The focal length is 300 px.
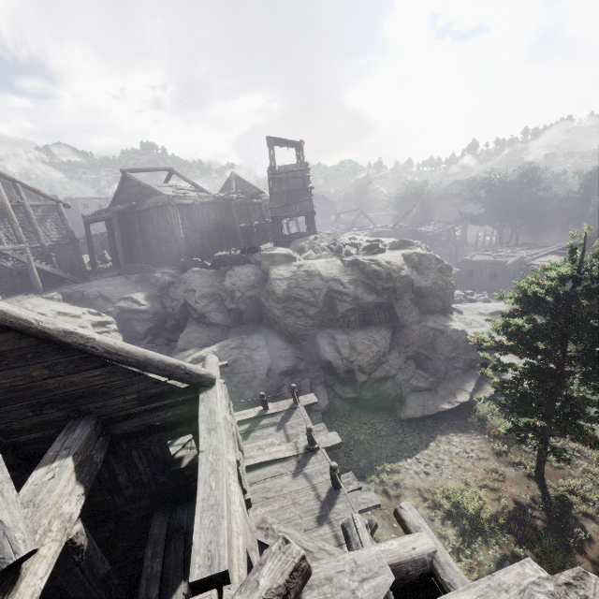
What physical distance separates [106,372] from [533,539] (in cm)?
1196

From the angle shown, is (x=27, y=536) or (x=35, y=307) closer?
(x=27, y=536)

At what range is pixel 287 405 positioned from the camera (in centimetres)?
1081

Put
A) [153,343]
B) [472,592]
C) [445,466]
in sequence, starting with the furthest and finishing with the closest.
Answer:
1. [153,343]
2. [445,466]
3. [472,592]

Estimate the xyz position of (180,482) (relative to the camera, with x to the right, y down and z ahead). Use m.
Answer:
(-3.03, 4.64, 7.59)

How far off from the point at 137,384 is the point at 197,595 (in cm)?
433

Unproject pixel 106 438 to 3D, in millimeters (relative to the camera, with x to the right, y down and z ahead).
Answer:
(-4028, 2897, 6242)

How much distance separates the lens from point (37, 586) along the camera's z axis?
372 cm

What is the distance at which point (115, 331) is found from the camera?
19.6m

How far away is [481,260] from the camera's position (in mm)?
30188

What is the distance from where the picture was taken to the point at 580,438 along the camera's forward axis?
27.0ft

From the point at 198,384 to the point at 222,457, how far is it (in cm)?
216

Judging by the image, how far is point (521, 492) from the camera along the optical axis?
9.78m

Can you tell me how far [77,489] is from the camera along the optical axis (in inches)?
195

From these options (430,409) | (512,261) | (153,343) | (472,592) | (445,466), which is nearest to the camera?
(472,592)

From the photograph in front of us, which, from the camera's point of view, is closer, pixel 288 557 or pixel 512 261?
pixel 288 557

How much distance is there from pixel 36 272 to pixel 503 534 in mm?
26681

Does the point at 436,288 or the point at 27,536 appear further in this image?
the point at 436,288

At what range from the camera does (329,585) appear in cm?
300

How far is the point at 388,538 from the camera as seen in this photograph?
8.72m

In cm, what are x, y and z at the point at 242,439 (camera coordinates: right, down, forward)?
(-182, 451, 965)

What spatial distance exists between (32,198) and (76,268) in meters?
5.55

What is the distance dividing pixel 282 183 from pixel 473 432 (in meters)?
21.3
